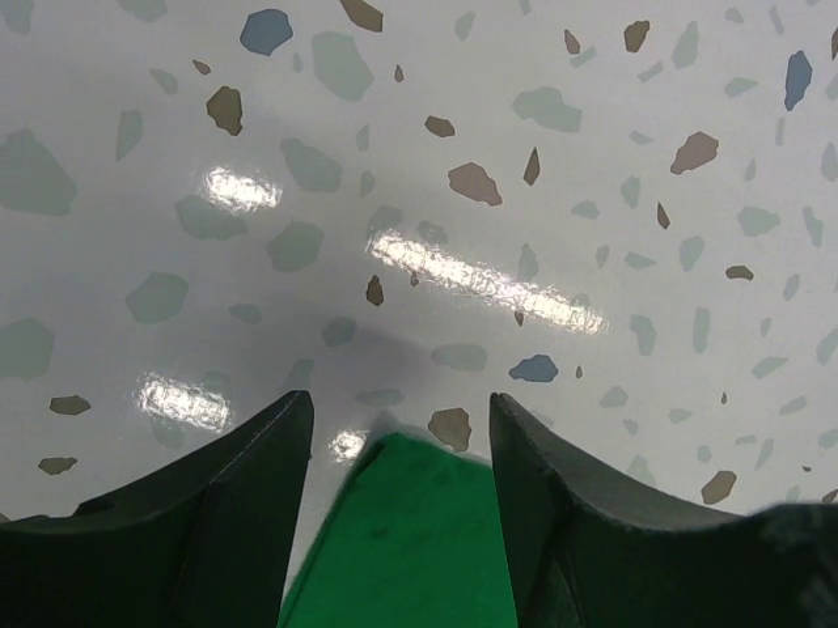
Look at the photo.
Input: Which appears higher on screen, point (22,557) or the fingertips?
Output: The fingertips.
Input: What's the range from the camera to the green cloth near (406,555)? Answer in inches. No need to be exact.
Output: 8 in.
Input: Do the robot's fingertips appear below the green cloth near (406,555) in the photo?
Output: No.
